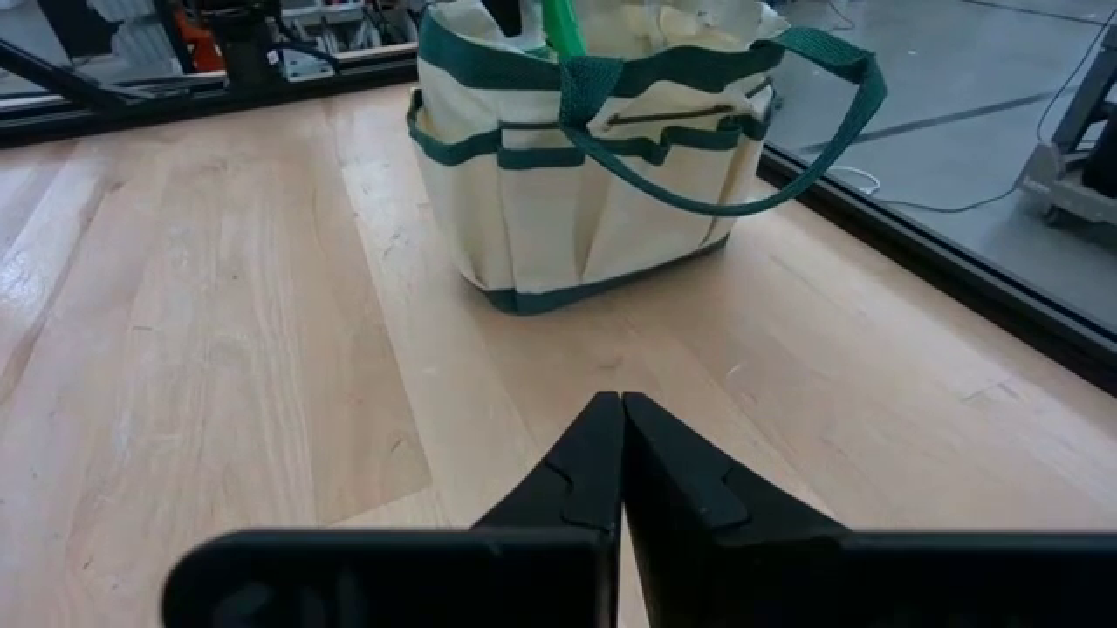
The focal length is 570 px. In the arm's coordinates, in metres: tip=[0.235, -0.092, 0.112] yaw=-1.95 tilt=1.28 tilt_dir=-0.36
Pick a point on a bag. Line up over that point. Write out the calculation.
Bag: at (561, 220)
Spot straight below the gripper: below the image
Gap right in the image ≈ -0.013 m
Gap up in the image ≈ 0.176 m
Image right, in the arm's axes = (cos(yaw), sin(yaw)) = (cos(-1.95), sin(-1.95)) = (-0.370, -0.929)
Image up, in the arm's axes = (-sin(yaw), cos(yaw)) = (0.929, -0.370)
Move = gap right * image right + gap up * image up = -0.013 * (-0.370, -0.929) + 0.176 * (0.929, -0.370) = (0.168, -0.053) m
New position = tip + move = (0.235, -0.092) + (0.168, -0.053) = (0.403, -0.145) m
Distance to move = sqrt(0.168^2 + (-0.053)^2) = 0.176 m
Lined up to begin with (within 0.02 m)? 0.176 >= 0.02, so no
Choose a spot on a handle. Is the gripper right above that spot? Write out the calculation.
Handle: at (587, 72)
Spot straight below the gripper: below the image
Gap right in the image ≈ 0.001 m
Gap up in the image ≈ 0.152 m
Image right, in the arm's axes = (cos(yaw), sin(yaw)) = (cos(-1.95), sin(-1.95)) = (-0.370, -0.929)
Image up, in the arm's axes = (-sin(yaw), cos(yaw)) = (0.929, -0.370)
Move = gap right * image right + gap up * image up = 0.001 * (-0.370, -0.929) + 0.152 * (0.929, -0.370) = (0.141, -0.057) m
New position = tip + move = (0.235, -0.092) + (0.141, -0.057) = (0.376, -0.149) m
Distance to move = sqrt(0.141^2 + (-0.057)^2) = 0.152 m
Lined up (within 0.02 m)? 0.152 >= 0.02, so no
